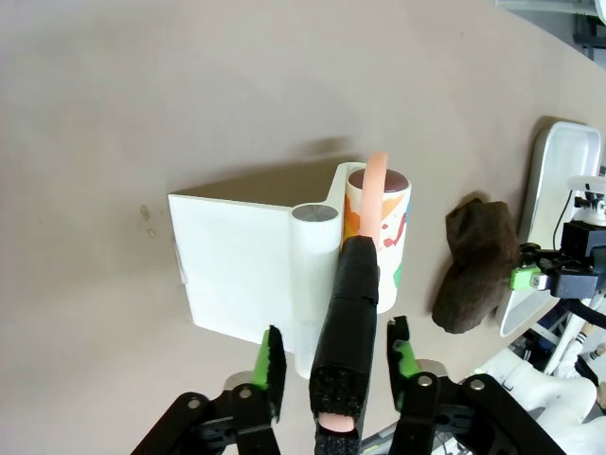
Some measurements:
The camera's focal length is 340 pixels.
Please report the distance between the lens and pixel <146, 23>. (Unit: centimetres) No need to be exact. Say it as you would aloud. Answer: Sixteen centimetres
Need depth of pixel <298, 91> from the camera. (Unit: centimetres) No need to be exact. Say it as you would aloud. Answer: Twenty-two centimetres
Taking pixel <327, 369> as the closer one, how much farther is pixel <128, 47>? (Unit: centimetres) No need to be exact. Say it as you would aloud. Answer: Six centimetres
Given pixel <445, 89> and pixel <339, 16>, return the one farther from the camera. Answer: Pixel <445, 89>
Distance from pixel <327, 369> to pixel <339, 16>? (Unit: centimetres) No need to be exact. Say it as you would aloud. Answer: Twenty-two centimetres
